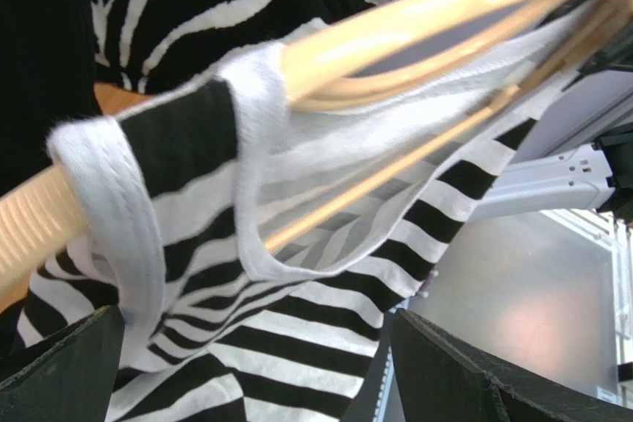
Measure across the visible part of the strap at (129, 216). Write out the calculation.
Real size ≈ 1.7 cm
Opposite edges: (91, 234), (153, 206)
Size in the image = √((153 − 91)² + (234 − 206)²) = 68 px
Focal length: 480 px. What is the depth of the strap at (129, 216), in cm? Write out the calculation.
Distance from the camera = focal length × real size / size in the image = 480 × 1.7 / 68 = 12.0 cm
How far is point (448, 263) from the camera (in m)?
0.727
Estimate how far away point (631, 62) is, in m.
0.239
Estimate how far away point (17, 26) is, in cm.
37.2
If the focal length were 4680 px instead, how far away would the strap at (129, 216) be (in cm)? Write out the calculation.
Distance from the camera = focal length × real size / size in the image = 4680 × 1.7 / 68 = 117.0 cm
